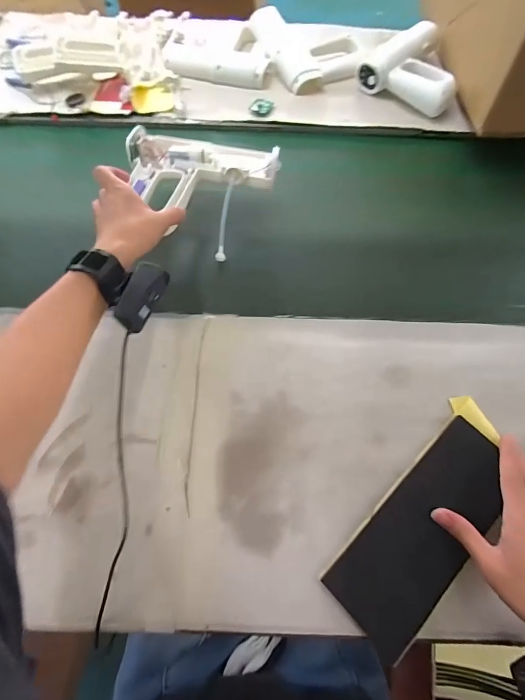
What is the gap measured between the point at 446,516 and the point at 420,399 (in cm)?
13.1

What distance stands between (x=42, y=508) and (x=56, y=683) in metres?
0.300

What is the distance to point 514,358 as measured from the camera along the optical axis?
437mm

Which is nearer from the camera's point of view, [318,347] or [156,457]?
[156,457]

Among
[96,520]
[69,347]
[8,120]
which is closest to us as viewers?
[69,347]

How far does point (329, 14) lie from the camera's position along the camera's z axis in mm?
2034

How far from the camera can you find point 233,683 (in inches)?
15.12

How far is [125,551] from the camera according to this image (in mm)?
369

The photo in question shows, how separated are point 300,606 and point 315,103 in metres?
0.792

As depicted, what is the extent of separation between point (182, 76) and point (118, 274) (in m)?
0.552

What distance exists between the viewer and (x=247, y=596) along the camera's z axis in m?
0.354

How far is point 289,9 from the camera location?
6.764 ft

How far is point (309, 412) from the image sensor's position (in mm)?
428

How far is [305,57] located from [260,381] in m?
0.678

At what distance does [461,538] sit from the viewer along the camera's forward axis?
34.7 cm

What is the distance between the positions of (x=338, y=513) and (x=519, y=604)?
0.163m

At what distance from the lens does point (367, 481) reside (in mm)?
397

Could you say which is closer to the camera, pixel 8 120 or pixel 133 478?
pixel 133 478

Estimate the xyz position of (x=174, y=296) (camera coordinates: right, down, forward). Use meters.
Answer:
(-0.134, -0.082, 0.548)

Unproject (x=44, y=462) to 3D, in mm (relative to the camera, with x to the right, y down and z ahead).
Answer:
(-244, 126, 401)

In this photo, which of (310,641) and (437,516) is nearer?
(437,516)

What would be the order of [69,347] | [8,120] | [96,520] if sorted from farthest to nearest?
[8,120] > [96,520] > [69,347]

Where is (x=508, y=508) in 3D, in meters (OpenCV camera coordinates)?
(0.230, 0.148, 0.336)
